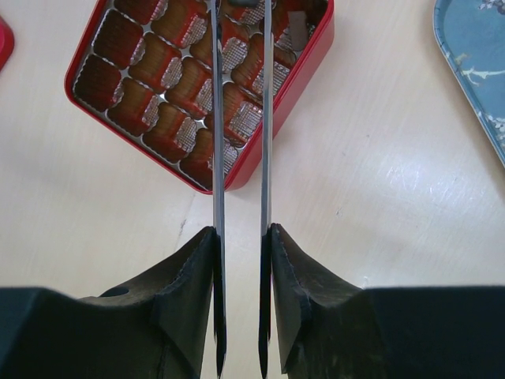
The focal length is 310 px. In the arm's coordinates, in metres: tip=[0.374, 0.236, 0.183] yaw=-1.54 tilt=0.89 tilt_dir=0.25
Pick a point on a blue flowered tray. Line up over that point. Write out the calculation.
Blue flowered tray: pixel (469, 25)
Going straight down, the gripper lands at: (292, 209)
Gap right in the image ≈ 0.144 m
Gap up in the image ≈ 0.147 m
Image right, in the arm's axes = (cos(yaw), sin(yaw)) = (cos(-1.54), sin(-1.54)) = (0.031, -1.000)
Image up, in the arm's axes = (-sin(yaw), cos(yaw)) = (1.000, 0.031)
Move = gap right × image right + gap up × image up = 0.144 × (0.031, -1.000) + 0.147 × (1.000, 0.031) = (0.151, -0.139) m
Target = tip + move = (0.374, 0.236) + (0.151, -0.139) = (0.525, 0.097) m
Distance to move = √(0.151² + (-0.139)²) = 0.205 m
Lined up already (within 0.02 m)? 0.205 ≥ 0.02, so no
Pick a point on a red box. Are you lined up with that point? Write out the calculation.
Red box: pixel (95, 91)
Going straight down, the gripper lands at: (292, 209)
Gap right in the image ≈ -0.182 m
Gap up in the image ≈ 0.116 m
Image right, in the arm's axes = (cos(yaw), sin(yaw)) = (cos(-1.54), sin(-1.54)) = (0.031, -1.000)
Image up, in the arm's axes = (-sin(yaw), cos(yaw)) = (1.000, 0.031)
Move = gap right × image right + gap up × image up = -0.182 × (0.031, -1.000) + 0.116 × (1.000, 0.031) = (0.110, 0.186) m
Target = tip + move = (0.374, 0.236) + (0.110, 0.186) = (0.484, 0.422) m
Distance to move = √(0.110² + 0.186²) = 0.216 m
Lined up (within 0.02 m)? 0.216 ≥ 0.02, so no
